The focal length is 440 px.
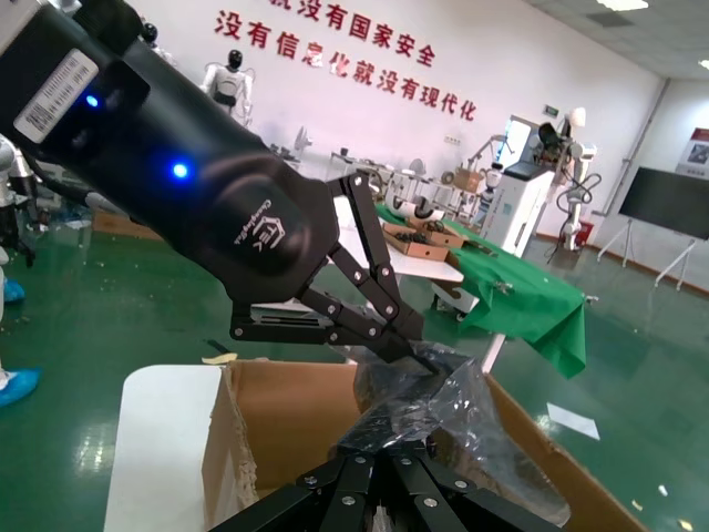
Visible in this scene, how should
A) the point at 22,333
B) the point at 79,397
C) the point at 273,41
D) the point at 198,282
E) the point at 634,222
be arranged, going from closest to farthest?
the point at 79,397
the point at 22,333
the point at 198,282
the point at 273,41
the point at 634,222

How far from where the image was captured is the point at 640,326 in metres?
4.293

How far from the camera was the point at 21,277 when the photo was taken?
225.8 centimetres

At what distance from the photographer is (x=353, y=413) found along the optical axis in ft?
1.597

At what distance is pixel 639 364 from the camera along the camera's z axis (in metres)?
3.323

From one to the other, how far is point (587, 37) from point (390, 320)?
777.7 centimetres

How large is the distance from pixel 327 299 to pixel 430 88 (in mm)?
6382

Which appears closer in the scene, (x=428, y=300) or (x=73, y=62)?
(x=73, y=62)

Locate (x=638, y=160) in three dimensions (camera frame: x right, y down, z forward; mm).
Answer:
(4323, -1667, 6591)

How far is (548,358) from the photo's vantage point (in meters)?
1.896

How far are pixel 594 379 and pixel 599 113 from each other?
18.047 feet

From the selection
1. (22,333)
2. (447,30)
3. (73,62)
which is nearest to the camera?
(73,62)

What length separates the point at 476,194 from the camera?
238.01 inches

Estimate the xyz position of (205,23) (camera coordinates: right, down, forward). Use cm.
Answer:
(-174.9, -283.1, 496.8)

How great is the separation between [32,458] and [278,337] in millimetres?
1535

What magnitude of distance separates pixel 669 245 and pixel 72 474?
7.120 m

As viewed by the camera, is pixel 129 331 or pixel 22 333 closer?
pixel 22 333

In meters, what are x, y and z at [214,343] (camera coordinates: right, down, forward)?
(-0.705, 0.367, 2.144)

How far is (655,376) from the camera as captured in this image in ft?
10.382

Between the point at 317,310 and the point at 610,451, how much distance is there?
239.2 cm

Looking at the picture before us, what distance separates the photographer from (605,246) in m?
6.556

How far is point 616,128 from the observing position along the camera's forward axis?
6.875 meters

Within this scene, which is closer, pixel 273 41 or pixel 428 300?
pixel 428 300
